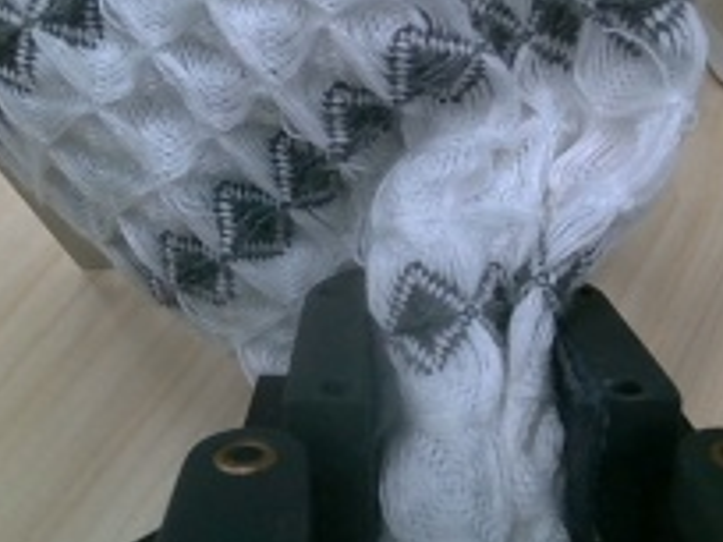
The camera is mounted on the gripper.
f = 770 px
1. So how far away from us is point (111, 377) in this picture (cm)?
19.9 centimetres.
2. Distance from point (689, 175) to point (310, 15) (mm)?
162 millimetres.
